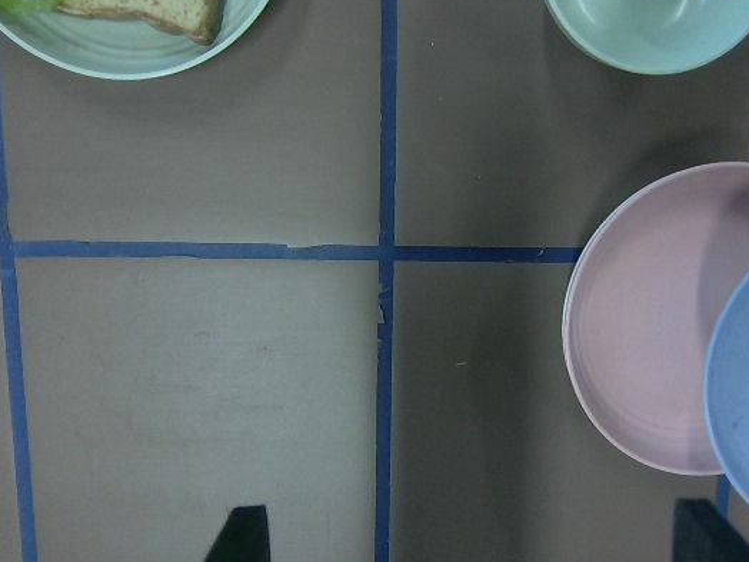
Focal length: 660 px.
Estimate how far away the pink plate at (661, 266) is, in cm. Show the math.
Actual span ~ 19.4 cm
Opposite edges: (615, 445), (736, 162)
Span in the image = sqrt((736 - 615)**2 + (445 - 162)**2) = 308 px
Distance = focal length * actual span / span in the image = 660 * 19.4 / 308 = 41.6 cm
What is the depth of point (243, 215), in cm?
42.4
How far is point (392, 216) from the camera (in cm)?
42.8
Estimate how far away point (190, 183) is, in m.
0.419
